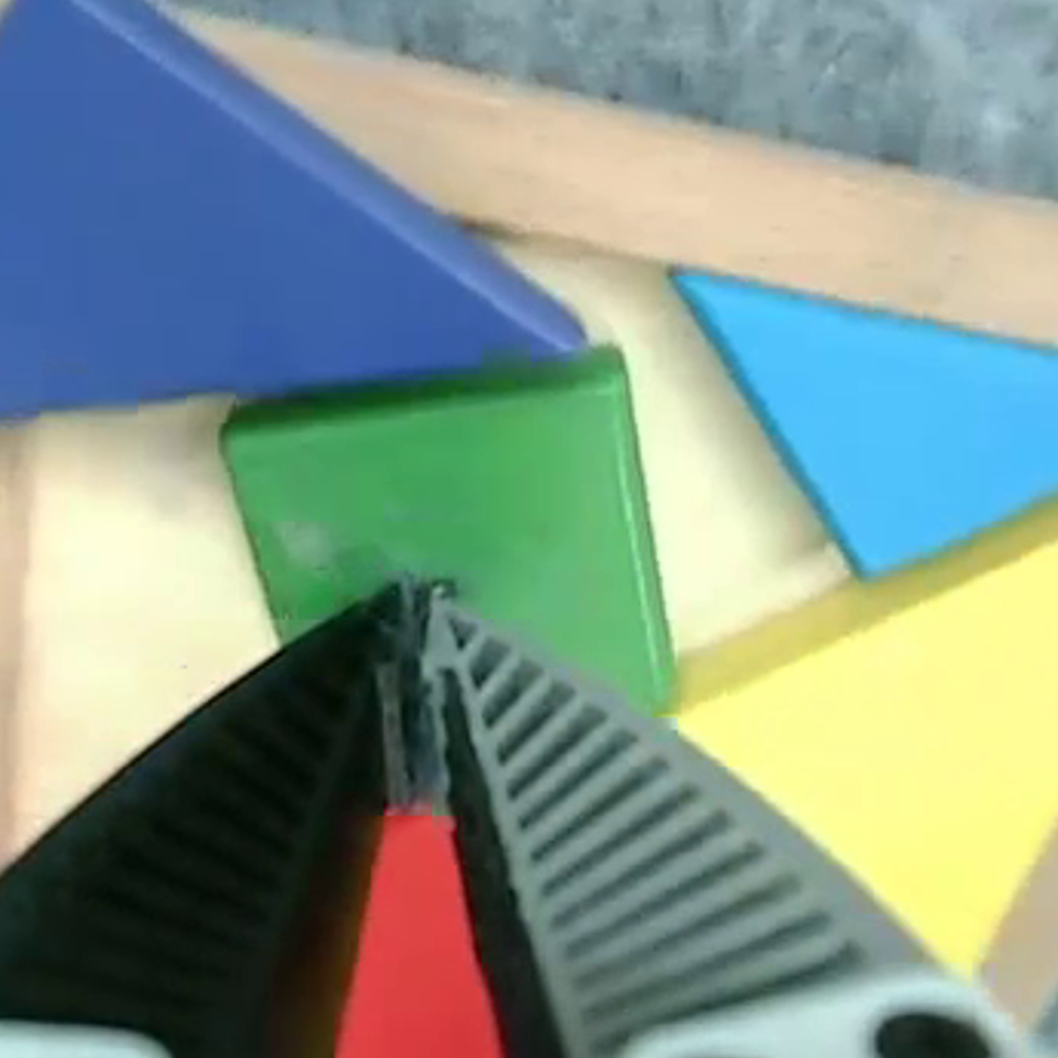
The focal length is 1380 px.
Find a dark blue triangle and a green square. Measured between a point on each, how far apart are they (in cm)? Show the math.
Dark blue triangle: pixel (118, 225), depth ≈ 10.4 cm
Green square: pixel (486, 483), depth ≈ 11.8 cm
Difference in the image plane ≈ 3.4 cm
Depth difference = 11.8 - 10.4 = 1.4 cm
Total distance = √(difference in the image plane² + depth difference²) = √(3.4² + 1.4²) = 3.7 cm
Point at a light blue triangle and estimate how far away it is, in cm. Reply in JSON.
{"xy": [921, 430], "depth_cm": 11.5}
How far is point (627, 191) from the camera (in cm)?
10.8
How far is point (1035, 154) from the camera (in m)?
0.114
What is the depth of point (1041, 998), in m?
0.144
